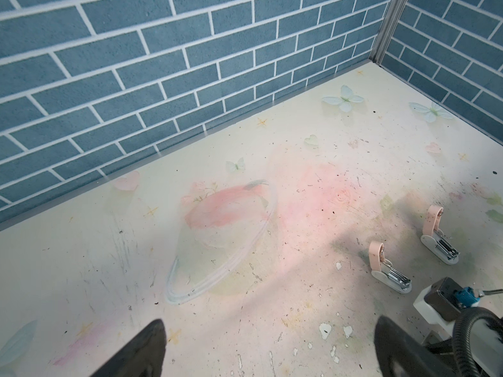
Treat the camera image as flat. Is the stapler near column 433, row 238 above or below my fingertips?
In the camera image, the stapler near column 433, row 238 is above the fingertips.
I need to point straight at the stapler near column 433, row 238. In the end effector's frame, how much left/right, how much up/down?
You'd move 30.0 centimetres right and 13.8 centimetres down.
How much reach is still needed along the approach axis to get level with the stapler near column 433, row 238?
Looks like 25.1 centimetres.
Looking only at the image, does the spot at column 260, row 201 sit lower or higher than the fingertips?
The spot at column 260, row 201 is higher in the image.
